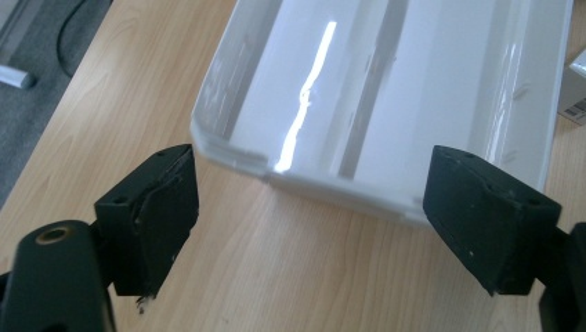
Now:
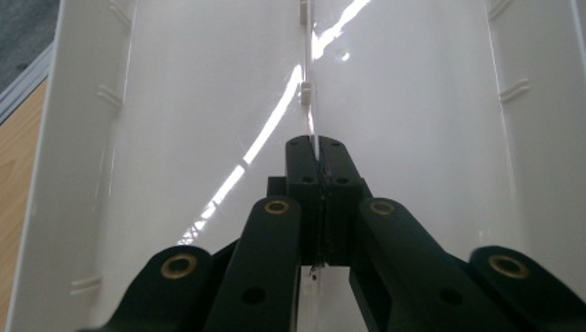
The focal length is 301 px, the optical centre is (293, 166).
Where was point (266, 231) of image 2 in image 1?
on the gripper
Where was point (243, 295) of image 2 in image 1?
on the gripper
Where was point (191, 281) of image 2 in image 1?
on the gripper
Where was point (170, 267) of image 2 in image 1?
on the gripper
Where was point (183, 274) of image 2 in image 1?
on the gripper
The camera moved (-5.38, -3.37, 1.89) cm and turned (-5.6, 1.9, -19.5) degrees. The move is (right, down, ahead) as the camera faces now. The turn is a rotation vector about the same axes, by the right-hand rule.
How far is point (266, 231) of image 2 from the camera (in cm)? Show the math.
Same point in image 1: it moves with the camera, so can't triangulate
Depth ≈ 7.0 cm
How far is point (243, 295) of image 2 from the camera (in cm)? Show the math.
Same point in image 1: it moves with the camera, so can't triangulate
Depth ≈ 5.3 cm
